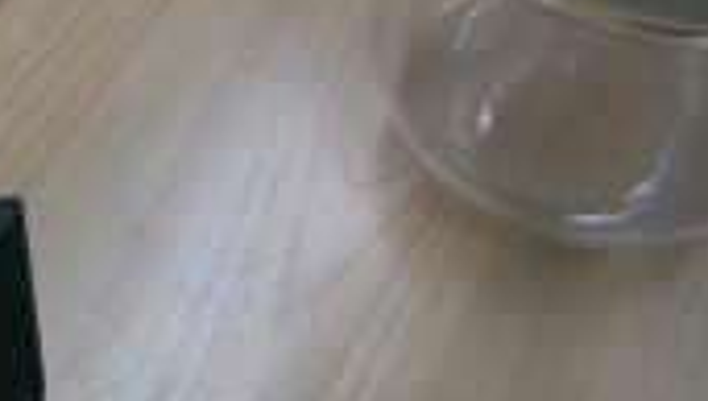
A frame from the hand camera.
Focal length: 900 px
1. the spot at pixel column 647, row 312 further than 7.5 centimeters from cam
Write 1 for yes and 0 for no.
1
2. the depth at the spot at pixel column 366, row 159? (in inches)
Around 7.0 inches
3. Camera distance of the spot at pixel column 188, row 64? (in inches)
Around 7.4 inches
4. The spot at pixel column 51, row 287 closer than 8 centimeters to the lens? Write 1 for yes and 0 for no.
0
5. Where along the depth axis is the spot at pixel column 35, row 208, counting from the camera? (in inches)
Around 6.7 inches
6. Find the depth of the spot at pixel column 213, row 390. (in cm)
Around 15.1 centimeters
